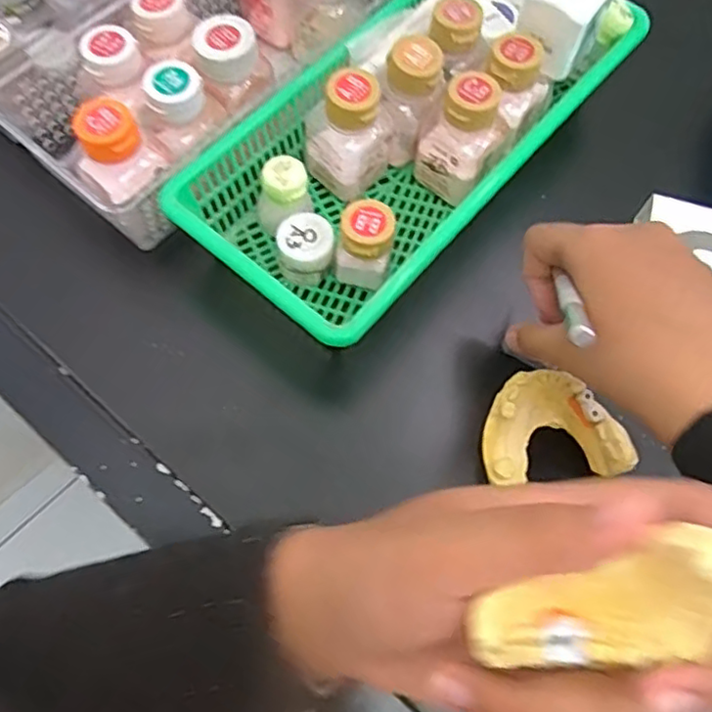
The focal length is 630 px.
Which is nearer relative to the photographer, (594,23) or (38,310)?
(594,23)

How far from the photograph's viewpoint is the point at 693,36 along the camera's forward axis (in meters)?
0.53

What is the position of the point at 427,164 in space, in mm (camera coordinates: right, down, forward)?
(43, -113, 373)

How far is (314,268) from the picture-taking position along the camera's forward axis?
1.141 ft

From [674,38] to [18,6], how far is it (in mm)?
503

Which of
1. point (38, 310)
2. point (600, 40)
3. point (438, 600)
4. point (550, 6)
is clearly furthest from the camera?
point (38, 310)

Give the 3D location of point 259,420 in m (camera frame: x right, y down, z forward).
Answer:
(-0.053, 0.035, 0.347)

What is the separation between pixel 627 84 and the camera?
1.829 feet

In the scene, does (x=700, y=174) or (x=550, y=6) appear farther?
(x=700, y=174)

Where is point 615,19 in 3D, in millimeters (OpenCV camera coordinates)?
(157, -203, 379)

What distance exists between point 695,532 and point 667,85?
0.53 m

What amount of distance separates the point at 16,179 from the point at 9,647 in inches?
14.66

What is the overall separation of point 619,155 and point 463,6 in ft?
0.93

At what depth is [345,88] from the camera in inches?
12.97

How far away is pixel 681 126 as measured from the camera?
1.832 feet

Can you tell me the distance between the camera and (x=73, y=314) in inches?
20.95

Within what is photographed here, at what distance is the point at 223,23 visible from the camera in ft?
1.15

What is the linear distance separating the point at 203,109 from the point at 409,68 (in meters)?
0.11

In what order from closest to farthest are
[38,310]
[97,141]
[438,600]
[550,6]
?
[438,600] → [97,141] → [550,6] → [38,310]

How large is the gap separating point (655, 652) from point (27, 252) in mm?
521

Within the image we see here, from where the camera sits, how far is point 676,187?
57.7cm

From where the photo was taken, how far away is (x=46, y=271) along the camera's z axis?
20.45 inches

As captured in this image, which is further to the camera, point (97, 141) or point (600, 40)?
point (600, 40)
